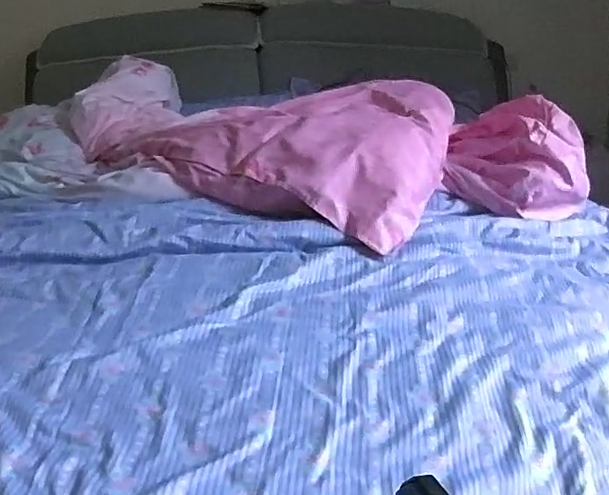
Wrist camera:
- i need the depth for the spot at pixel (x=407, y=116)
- 93.7 cm
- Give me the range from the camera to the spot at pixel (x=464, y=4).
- 208.8 cm
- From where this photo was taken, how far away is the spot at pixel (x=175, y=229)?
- 76.7 cm
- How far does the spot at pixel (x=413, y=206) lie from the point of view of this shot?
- 81.4 cm
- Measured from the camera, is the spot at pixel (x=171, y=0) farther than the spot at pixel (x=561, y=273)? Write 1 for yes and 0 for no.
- 1
